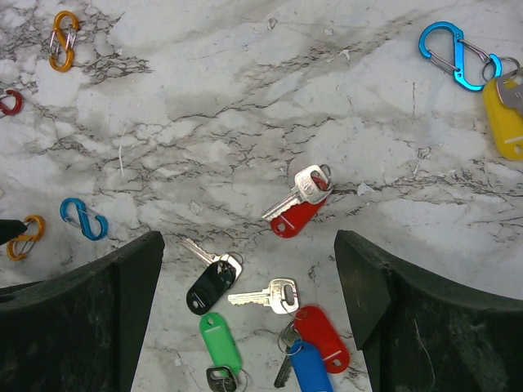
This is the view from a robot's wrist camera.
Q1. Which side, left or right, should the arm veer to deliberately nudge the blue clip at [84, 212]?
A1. left

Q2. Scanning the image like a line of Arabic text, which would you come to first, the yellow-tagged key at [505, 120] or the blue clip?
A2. the yellow-tagged key

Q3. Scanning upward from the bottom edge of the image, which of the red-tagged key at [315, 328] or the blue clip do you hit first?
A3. the red-tagged key

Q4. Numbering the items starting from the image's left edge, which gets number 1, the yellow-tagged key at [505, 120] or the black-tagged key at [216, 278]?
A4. the black-tagged key

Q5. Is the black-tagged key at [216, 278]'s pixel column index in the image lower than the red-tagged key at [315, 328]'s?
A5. yes

